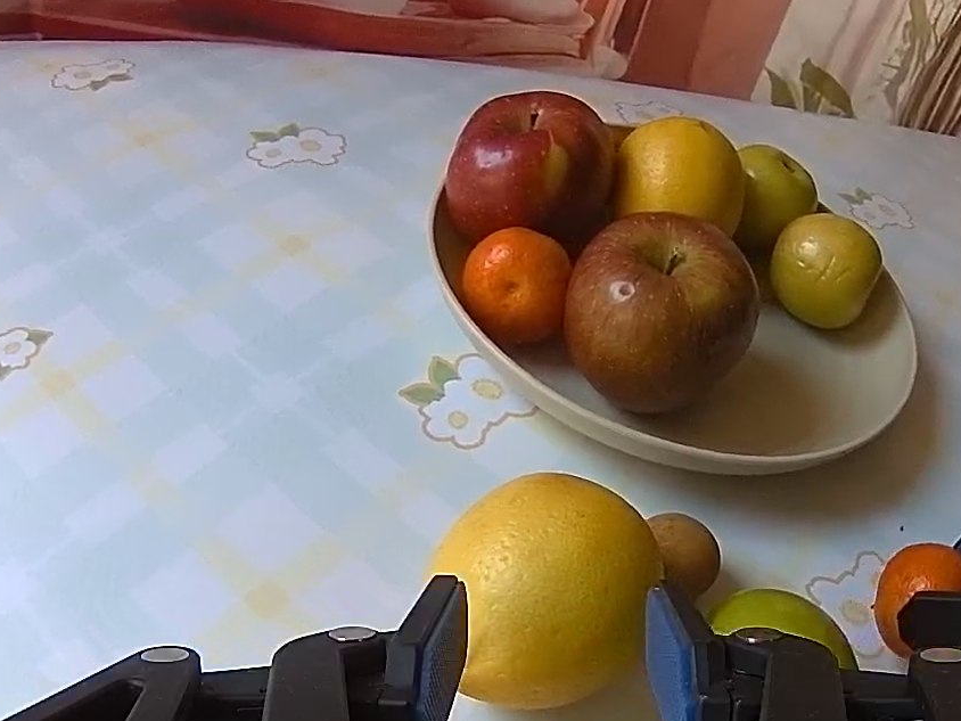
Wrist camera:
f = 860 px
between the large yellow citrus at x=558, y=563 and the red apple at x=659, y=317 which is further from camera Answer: the red apple
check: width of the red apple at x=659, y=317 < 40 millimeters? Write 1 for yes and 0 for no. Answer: 0
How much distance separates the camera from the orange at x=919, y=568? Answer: around 22.6 centimeters
